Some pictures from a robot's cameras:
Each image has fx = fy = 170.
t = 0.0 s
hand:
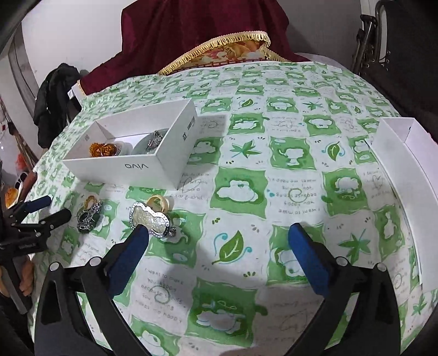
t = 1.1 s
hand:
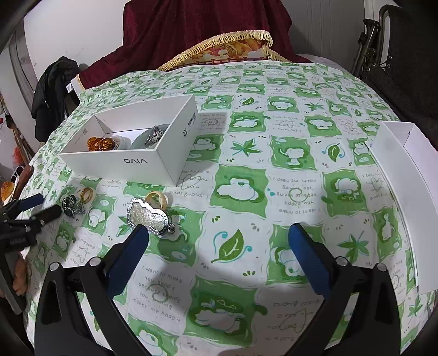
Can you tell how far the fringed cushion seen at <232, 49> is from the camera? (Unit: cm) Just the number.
35.6
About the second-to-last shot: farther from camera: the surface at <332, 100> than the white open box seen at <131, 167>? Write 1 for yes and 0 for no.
1
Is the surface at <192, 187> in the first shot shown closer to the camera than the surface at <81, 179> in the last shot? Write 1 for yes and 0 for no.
1
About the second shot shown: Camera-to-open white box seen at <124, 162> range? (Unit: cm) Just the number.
13.3
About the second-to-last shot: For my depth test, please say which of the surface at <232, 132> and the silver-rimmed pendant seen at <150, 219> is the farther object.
surface at <232, 132>
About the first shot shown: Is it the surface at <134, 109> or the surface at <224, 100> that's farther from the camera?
surface at <224, 100>
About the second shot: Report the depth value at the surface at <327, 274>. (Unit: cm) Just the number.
5.5
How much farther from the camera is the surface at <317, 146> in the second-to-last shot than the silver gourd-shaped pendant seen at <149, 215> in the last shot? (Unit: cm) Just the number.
2.3
